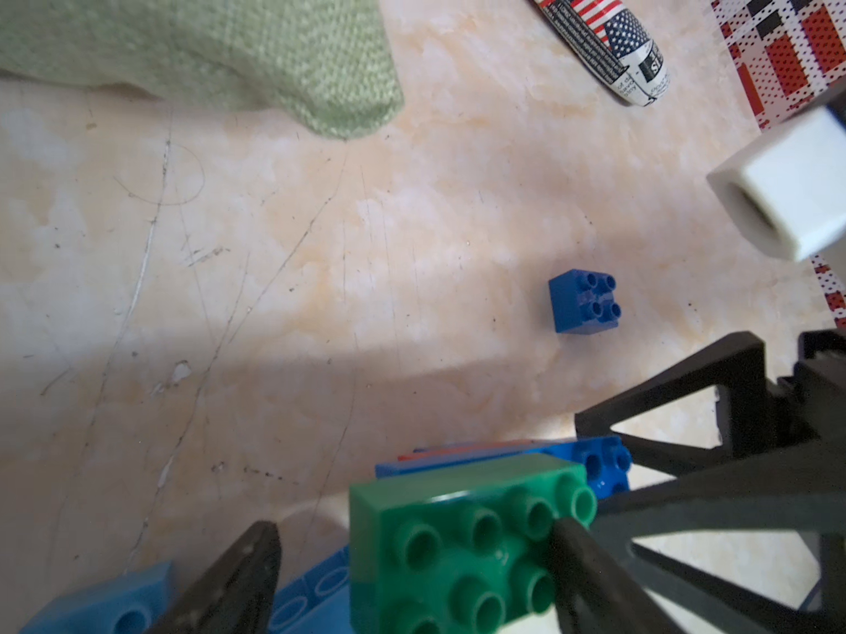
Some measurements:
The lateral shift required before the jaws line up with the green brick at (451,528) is 0.9 centimetres right.
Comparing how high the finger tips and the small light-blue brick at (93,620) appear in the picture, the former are higher.
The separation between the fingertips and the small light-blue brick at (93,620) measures 8.8 centimetres.
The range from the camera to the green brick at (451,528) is 8.0 centimetres.
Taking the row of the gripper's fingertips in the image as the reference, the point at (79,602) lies below it.
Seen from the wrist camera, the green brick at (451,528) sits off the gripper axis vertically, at 1.6 centimetres up.
